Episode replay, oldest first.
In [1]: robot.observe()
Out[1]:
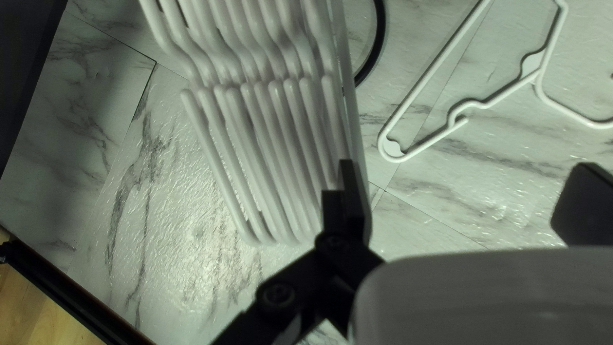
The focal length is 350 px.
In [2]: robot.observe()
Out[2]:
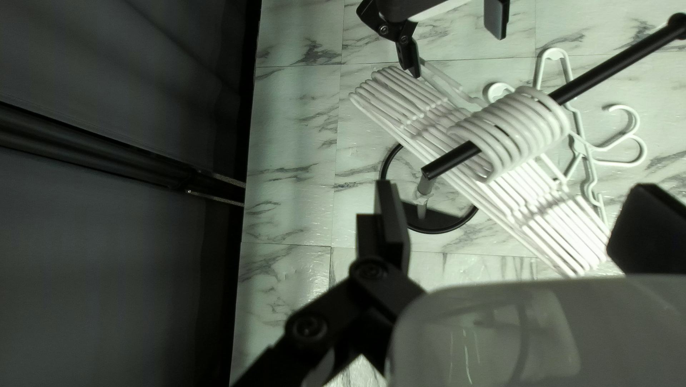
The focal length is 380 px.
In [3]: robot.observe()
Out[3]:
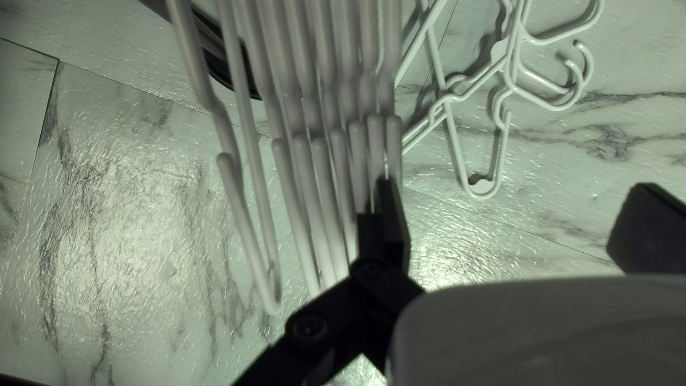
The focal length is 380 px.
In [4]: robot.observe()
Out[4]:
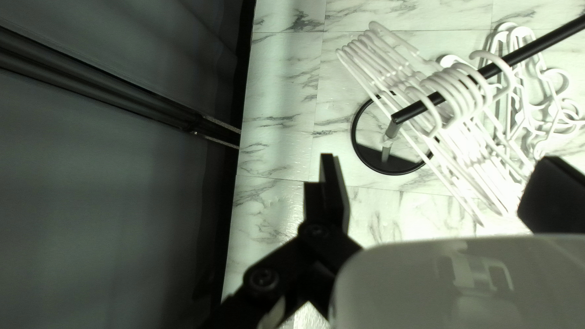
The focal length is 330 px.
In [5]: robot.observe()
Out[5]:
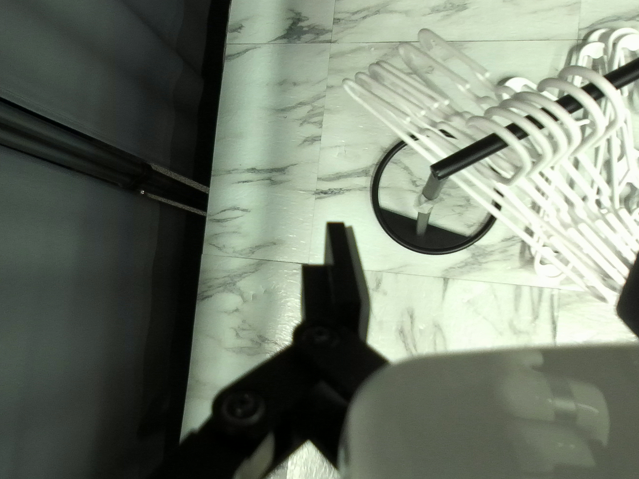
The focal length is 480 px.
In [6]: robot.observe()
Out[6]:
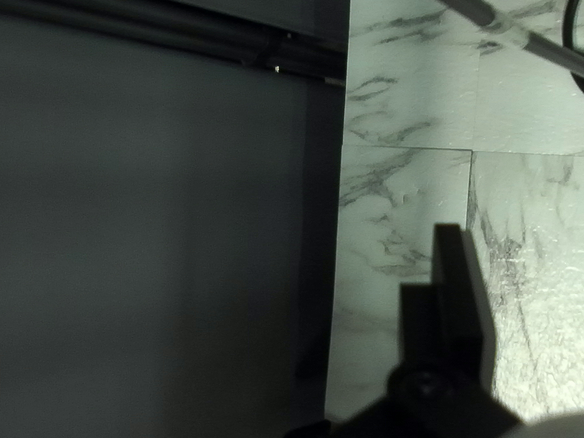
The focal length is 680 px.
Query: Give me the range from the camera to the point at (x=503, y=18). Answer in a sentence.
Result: The point at (x=503, y=18) lies at roughly 34.6 centimeters from the camera.
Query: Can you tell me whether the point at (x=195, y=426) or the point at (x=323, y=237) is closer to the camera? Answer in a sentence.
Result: In the comparison between the point at (x=195, y=426) and the point at (x=323, y=237), the closer to the camera is the point at (x=195, y=426).
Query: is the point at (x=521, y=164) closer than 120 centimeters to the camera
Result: yes
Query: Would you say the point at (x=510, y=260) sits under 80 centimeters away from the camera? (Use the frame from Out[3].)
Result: yes
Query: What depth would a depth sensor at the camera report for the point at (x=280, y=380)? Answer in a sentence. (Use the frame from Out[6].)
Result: The point at (x=280, y=380) lies at roughly 86.3 centimeters from the camera.
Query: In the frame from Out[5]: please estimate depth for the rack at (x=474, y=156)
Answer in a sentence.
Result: The depth at the rack at (x=474, y=156) is 29.5 centimeters.
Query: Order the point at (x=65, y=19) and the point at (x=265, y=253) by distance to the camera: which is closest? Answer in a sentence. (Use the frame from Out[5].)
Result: Looking at the point at (x=65, y=19) and the point at (x=265, y=253), what sits nearer the lens is the point at (x=65, y=19).
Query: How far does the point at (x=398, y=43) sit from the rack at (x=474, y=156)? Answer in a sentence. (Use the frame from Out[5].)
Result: As the crow flies, the rack at (x=474, y=156) to the point at (x=398, y=43) is 42.8 centimeters.
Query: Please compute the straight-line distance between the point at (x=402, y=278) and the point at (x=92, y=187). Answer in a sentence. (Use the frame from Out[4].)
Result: A straight line from the point at (x=402, y=278) to the point at (x=92, y=187) would be 53.3 centimeters long.
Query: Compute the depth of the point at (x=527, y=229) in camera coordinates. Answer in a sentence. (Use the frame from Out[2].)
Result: Looking through the camera, the point at (x=527, y=229) is about 34.5 centimeters away.
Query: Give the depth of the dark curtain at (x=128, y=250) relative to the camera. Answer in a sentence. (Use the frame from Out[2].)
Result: The range from the camera to the dark curtain at (x=128, y=250) is 56.7 centimeters.
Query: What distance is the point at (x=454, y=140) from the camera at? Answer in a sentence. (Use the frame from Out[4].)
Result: The point at (x=454, y=140) appears at a camera distance of 34.5 centimeters.
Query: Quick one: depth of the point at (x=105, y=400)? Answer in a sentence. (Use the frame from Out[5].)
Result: Looking through the camera, the point at (x=105, y=400) is about 66.3 centimeters away.
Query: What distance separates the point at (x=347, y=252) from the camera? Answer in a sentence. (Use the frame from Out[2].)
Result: Along the camera's viewing axis, the point at (x=347, y=252) is 62.1 centimeters out.
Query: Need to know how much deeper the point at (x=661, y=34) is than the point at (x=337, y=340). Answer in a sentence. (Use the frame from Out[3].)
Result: The front-to-back separation from the point at (x=337, y=340) back to the point at (x=661, y=34) is 26.9 centimeters.
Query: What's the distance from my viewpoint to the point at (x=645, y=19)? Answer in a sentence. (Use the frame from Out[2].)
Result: The point at (x=645, y=19) appears at a camera distance of 57.8 centimeters.
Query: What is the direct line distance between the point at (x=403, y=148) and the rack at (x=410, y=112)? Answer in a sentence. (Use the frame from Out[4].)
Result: Going straight from the point at (x=403, y=148) to the rack at (x=410, y=112) covers 35.1 centimeters.
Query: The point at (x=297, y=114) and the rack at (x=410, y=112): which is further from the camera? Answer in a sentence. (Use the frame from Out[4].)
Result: Comparing the rack at (x=410, y=112) and the point at (x=297, y=114), the more distant object is the point at (x=297, y=114).
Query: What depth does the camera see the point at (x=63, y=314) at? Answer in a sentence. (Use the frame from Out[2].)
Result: The range from the camera to the point at (x=63, y=314) is 46.5 centimeters.
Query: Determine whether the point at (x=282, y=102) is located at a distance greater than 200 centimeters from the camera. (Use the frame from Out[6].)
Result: no
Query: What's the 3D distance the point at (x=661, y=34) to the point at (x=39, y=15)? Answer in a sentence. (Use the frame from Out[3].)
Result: In the real scene, the point at (x=661, y=34) and the point at (x=39, y=15) are separated by 55.5 centimeters, point to point.
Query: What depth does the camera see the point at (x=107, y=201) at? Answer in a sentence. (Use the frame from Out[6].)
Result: The point at (x=107, y=201) has a depth from the camera of 68.3 centimeters.
